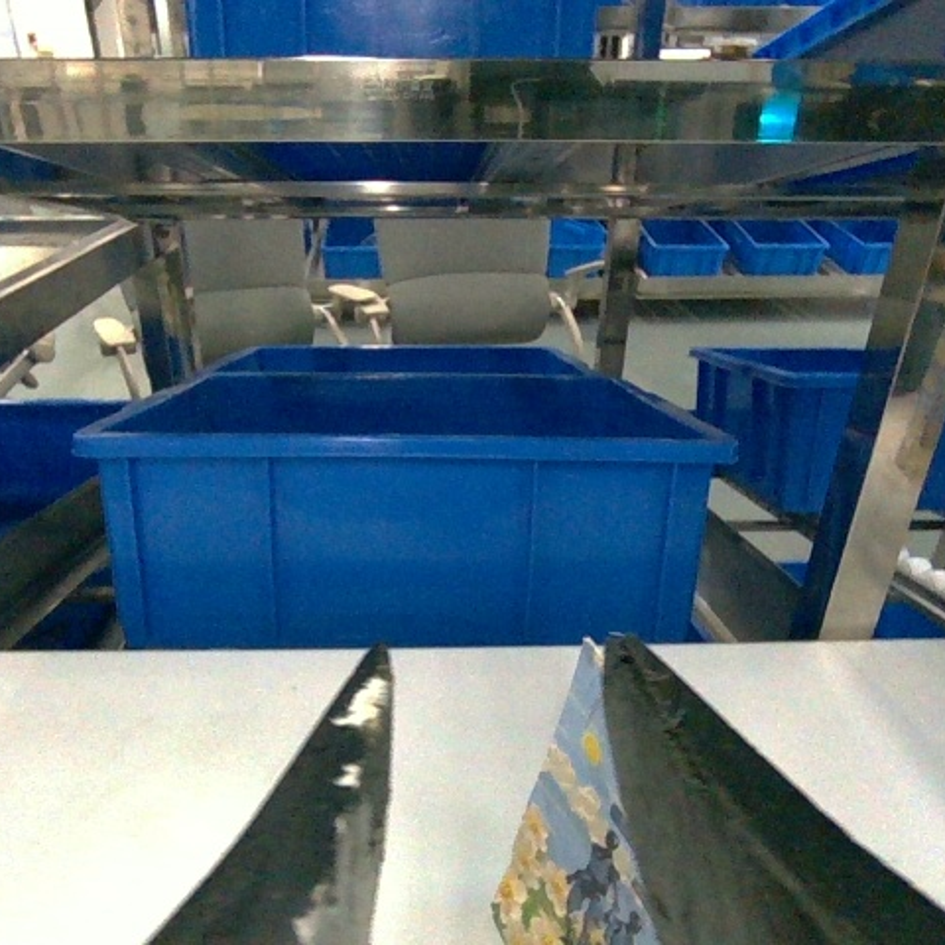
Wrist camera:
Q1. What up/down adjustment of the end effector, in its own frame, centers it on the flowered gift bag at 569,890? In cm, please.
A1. down 21.9 centimetres

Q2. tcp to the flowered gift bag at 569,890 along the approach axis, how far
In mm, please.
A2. roughly 109 millimetres

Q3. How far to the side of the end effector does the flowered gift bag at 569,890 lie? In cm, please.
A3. right 4.4 centimetres

